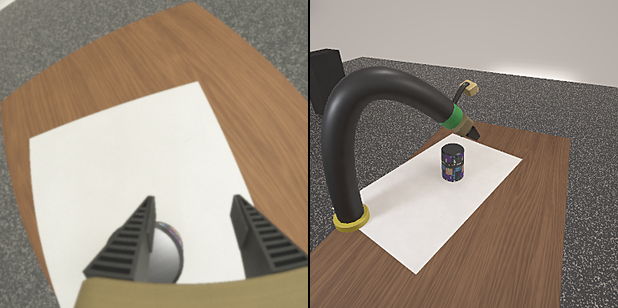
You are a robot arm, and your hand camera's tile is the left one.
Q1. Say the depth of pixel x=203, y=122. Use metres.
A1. I'd estimate 0.321 m.

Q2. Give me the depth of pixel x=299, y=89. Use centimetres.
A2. Approximately 125.0 cm.

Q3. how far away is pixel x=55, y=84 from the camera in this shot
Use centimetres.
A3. Looks like 39.3 cm.

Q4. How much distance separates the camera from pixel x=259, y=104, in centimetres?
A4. 32.0 cm from the camera.

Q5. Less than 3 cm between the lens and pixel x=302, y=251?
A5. no

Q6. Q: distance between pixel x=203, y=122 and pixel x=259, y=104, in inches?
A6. My estimate is 4.3 in.

